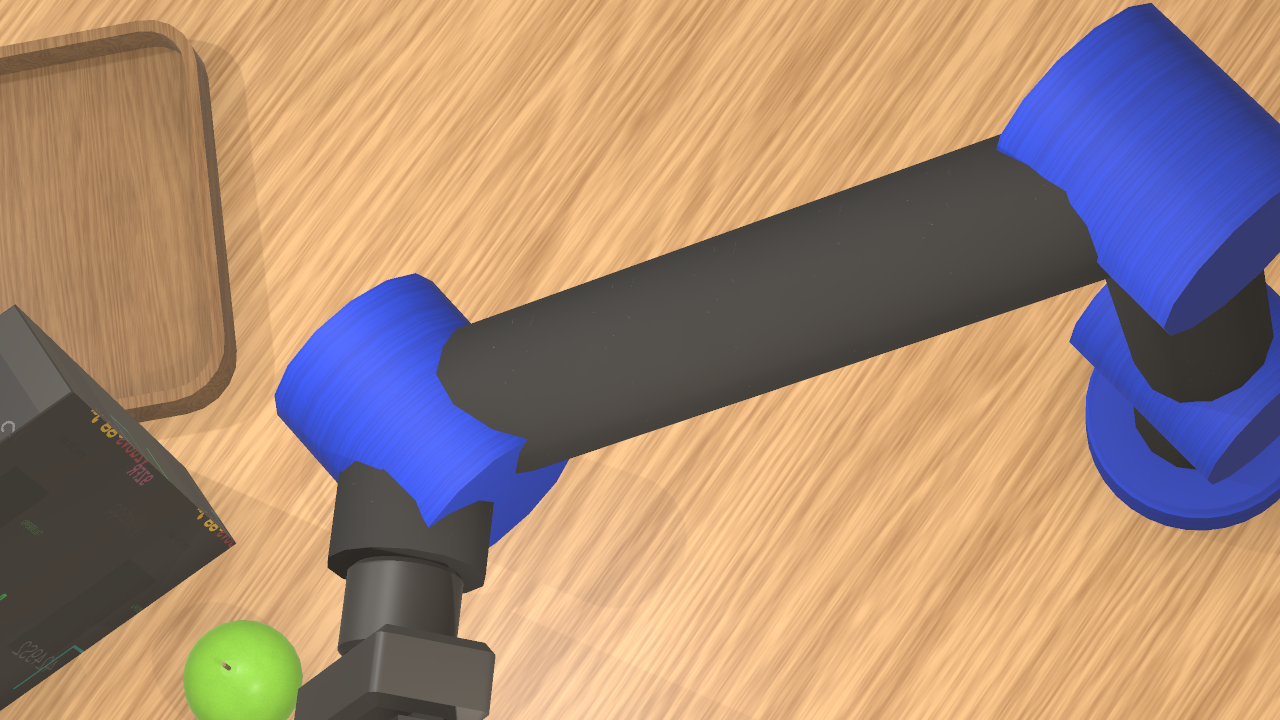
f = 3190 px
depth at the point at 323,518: 1.82 meters
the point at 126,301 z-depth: 1.87 meters
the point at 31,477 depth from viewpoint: 1.59 meters
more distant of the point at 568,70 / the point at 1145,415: The point at 568,70
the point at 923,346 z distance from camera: 1.80 meters
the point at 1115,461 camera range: 1.73 meters
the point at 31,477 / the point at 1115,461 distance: 0.58 meters
